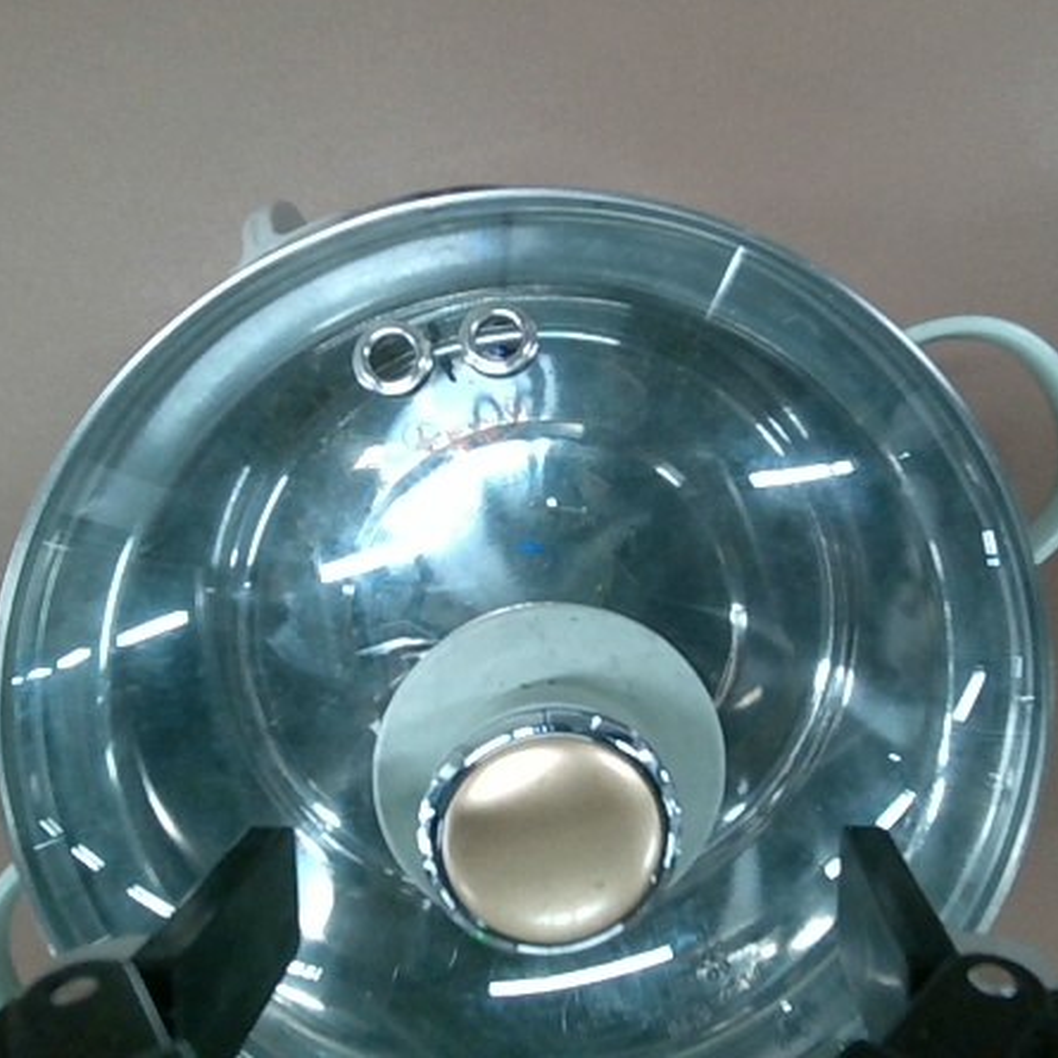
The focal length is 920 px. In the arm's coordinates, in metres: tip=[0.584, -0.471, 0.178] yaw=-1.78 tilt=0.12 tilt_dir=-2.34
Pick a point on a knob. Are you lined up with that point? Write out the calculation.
Knob: at (550, 842)
Going straight down, the gripper lands at: (570, 846)
Offset right in the image ≈ -0.004 m
Offset up in the image ≈ 0.003 m
Image right, in the arm's axes = (cos(yaw), sin(yaw)) = (cos(-1.78), sin(-1.78)) = (-0.208, -0.978)
Image up, in the arm's axes = (-sin(yaw), cos(yaw)) = (0.978, -0.208)
Move = offset right · image right + offset up · image up = -0.004 · (-0.208, -0.978) + 0.003 · (0.978, -0.208) = (0.004, 0.003) m
Goal = tip + move = (0.584, -0.471) + (0.004, 0.003) = (0.588, -0.468) m
Length of the move = √(0.004² + 0.003²) = 0.005 m
Lined up (within 0.02 m)? 0.005 < 0.02, so yes
